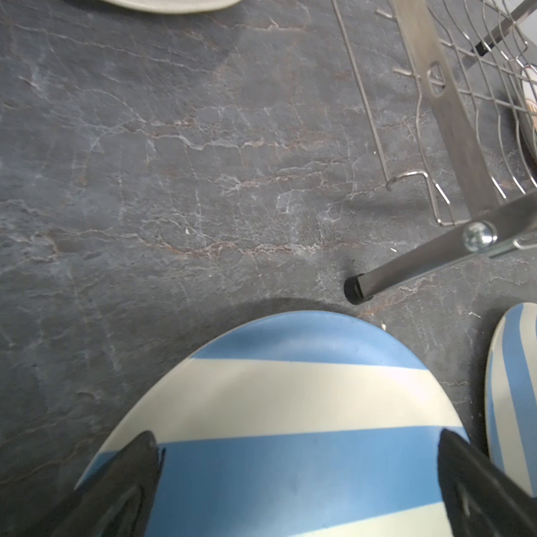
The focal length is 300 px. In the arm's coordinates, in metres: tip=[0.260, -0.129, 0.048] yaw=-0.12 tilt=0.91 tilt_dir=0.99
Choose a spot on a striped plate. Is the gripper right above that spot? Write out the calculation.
Striped plate: pixel (298, 420)
Where the gripper would land: (253, 431)
Offset right in the image ≈ 0.022 m
Offset up in the image ≈ 0.003 m
Image right, in the arm's axes = (cos(yaw), sin(yaw)) = (cos(-0.12), sin(-0.12)) = (0.993, -0.120)
Image up, in the arm's axes = (-sin(yaw), cos(yaw)) = (0.120, 0.993)
Move = offset right * image right + offset up * image up = 0.022 * (0.993, -0.120) + 0.003 * (0.120, 0.993) = (0.022, 0.000) m
Goal = tip + move = (0.260, -0.129) + (0.022, 0.000) = (0.282, -0.129) m
Length of the move = sqrt(0.022^2 + 0.000^2) = 0.022 m
Lined up (within 0.02 m)? 0.022 >= 0.02, so no
